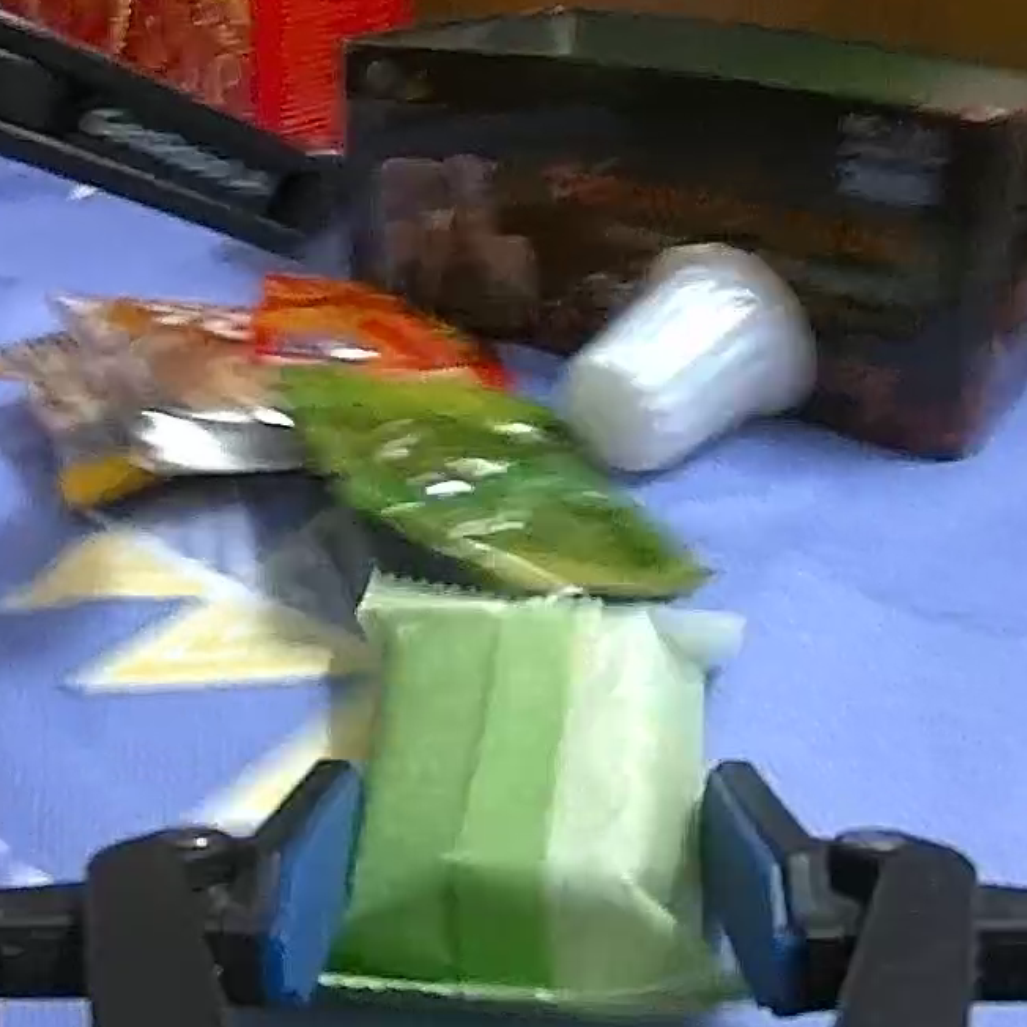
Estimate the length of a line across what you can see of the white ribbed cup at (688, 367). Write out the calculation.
Actual size ~ 3.7 cm
Edge pixels: (626, 305), (745, 425)
Size in pixels = sqrt((745 - 626)**2 + (425 - 305)**2) = 169 px
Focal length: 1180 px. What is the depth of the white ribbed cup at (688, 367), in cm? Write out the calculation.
Distance from the camera = focal length * actual size / size in pixels = 1180 * 3.7 / 169 = 25.8 cm
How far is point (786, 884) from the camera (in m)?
0.10
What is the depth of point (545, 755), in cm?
12.3
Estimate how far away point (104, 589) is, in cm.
21.9
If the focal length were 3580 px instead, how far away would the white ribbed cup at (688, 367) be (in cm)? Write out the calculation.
Distance from the camera = focal length * actual size / size in pixels = 3580 * 3.7 / 169 = 78.4 cm
